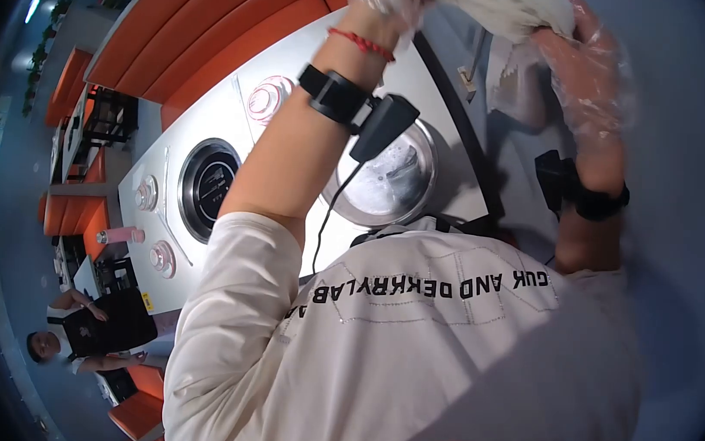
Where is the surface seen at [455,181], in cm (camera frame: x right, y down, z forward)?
(25.3, -9.5, 61.4)

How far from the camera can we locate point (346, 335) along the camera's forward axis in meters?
0.161

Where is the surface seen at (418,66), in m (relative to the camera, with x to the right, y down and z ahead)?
(0.176, -0.419, 0.622)

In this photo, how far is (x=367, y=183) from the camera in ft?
2.137

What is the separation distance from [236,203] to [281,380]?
0.164m

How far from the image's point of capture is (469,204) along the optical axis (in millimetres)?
607

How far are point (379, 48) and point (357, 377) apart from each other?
0.788ft

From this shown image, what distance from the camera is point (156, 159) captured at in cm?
93.7

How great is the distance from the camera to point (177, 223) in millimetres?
912

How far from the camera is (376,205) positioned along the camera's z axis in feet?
2.132

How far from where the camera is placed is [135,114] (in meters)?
2.220

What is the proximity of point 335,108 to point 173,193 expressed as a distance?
39.79 inches

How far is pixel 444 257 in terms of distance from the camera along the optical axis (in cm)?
21.8

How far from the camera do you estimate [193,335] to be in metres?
0.151

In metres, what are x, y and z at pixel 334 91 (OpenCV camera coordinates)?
(-0.015, -0.105, 0.198)

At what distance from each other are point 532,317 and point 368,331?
0.122m

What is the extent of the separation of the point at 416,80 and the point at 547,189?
0.524 meters
